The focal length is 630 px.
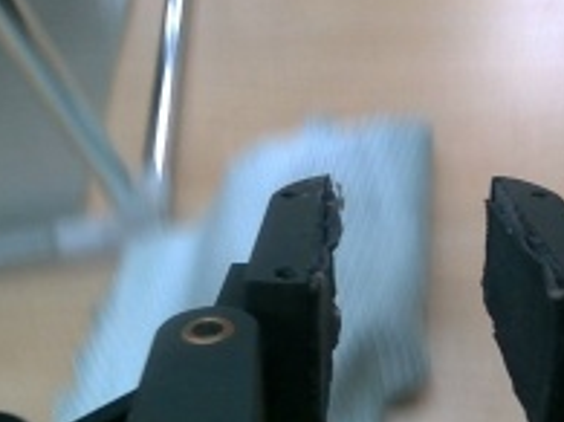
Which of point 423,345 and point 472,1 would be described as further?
point 472,1

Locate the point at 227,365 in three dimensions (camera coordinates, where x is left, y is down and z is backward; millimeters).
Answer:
(5, 16, -66)

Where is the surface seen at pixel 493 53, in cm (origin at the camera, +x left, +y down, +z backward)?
(-8.3, -6.2, -23.8)

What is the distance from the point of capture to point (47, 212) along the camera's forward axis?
0.757 feet

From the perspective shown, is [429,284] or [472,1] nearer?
[429,284]

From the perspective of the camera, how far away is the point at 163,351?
0.229 ft

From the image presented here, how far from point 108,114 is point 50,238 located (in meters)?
0.061

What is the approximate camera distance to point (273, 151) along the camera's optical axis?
0.190m

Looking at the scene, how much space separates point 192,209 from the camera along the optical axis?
218 mm

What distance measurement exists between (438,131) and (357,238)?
72 mm

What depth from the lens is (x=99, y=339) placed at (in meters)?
0.179

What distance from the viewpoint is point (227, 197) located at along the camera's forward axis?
0.187 metres

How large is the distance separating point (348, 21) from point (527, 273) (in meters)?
0.210

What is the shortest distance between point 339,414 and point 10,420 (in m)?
0.097

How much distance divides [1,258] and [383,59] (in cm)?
15.6

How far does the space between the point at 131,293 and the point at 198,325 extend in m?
0.116

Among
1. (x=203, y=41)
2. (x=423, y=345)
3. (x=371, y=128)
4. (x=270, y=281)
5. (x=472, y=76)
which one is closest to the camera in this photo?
(x=270, y=281)

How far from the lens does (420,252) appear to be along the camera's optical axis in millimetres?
172

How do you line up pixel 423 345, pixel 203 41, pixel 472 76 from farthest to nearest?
pixel 203 41 → pixel 472 76 → pixel 423 345

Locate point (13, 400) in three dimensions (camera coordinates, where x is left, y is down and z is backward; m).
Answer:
(0.074, 0.053, -0.187)

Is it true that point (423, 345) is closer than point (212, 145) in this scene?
Yes

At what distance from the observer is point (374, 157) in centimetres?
18.4

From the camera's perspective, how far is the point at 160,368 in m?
0.067
